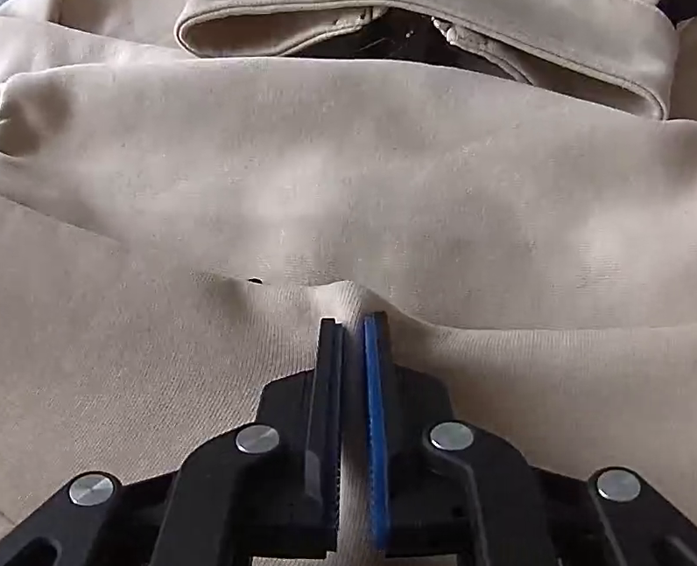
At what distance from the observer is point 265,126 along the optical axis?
0.177 m

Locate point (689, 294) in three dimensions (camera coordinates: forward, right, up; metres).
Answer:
(0.135, 0.099, -0.007)

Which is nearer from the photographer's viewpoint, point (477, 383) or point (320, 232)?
point (477, 383)

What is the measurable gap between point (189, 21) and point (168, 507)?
18.0 cm

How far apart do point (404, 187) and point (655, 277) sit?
0.082m

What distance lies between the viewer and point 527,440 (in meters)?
0.117

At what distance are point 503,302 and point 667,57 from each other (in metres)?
0.124

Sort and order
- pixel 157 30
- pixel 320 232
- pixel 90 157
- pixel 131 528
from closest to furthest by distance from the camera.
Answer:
pixel 131 528, pixel 320 232, pixel 90 157, pixel 157 30

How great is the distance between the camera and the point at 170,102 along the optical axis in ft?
0.598

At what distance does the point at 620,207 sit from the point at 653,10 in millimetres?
96

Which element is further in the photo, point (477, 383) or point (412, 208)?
point (412, 208)

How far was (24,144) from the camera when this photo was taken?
18.5 centimetres

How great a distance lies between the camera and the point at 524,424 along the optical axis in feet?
0.392

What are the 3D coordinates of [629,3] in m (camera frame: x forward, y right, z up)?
(0.174, 0.114, 0.108)

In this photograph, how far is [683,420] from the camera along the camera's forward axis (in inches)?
4.46

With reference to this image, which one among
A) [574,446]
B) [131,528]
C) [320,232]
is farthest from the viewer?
[320,232]

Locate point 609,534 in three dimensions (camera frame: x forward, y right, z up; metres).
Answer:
(0.062, 0.035, -0.036)

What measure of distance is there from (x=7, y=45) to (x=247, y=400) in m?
0.233

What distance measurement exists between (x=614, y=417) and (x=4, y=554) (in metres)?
0.126

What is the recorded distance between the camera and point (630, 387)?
12.1cm

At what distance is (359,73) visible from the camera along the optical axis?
0.570ft

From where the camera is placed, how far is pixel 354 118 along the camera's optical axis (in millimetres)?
173
